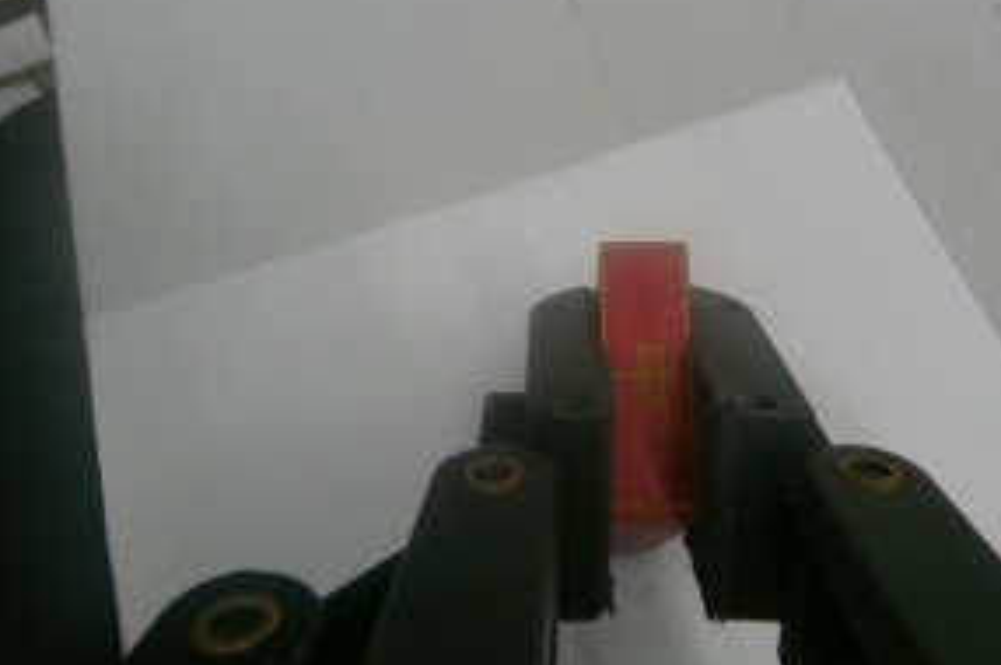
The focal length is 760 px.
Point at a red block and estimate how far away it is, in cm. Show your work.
Location: (642, 267)
Opposite edges: (641, 241), (655, 545)
Apparent size = √((655 - 641)² + (545 - 241)²) = 304 px
Physical size ≈ 3.7 cm
Distance from the camera = focal length × physical size / apparent size = 760 × 3.7 / 304 = 9.2 cm
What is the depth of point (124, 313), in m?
0.135
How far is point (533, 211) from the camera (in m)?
0.142
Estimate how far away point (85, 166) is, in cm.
14.8
